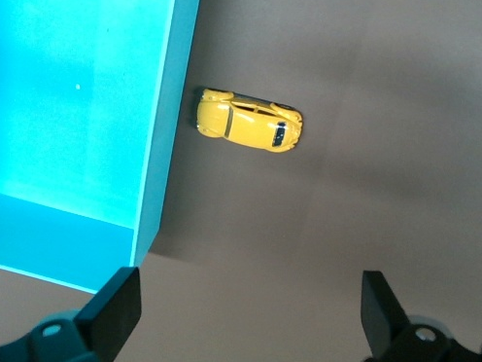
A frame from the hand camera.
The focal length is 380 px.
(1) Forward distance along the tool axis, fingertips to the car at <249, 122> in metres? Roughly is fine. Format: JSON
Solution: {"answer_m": 0.21}
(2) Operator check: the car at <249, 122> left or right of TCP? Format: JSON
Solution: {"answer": "left"}
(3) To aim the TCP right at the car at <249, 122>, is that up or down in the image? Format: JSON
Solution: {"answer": "up"}
